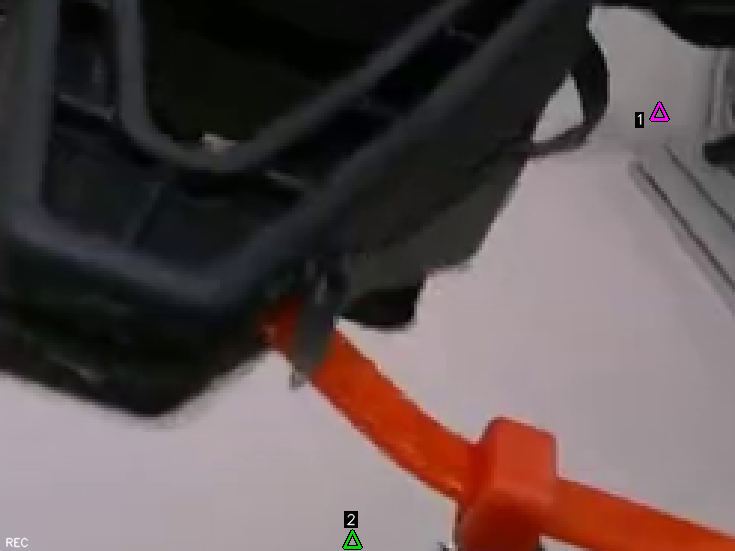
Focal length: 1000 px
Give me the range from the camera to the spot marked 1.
0.900 m from the camera.
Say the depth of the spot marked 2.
Somewhere near 0.541 m.
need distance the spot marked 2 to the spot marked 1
I get 0.540 m.
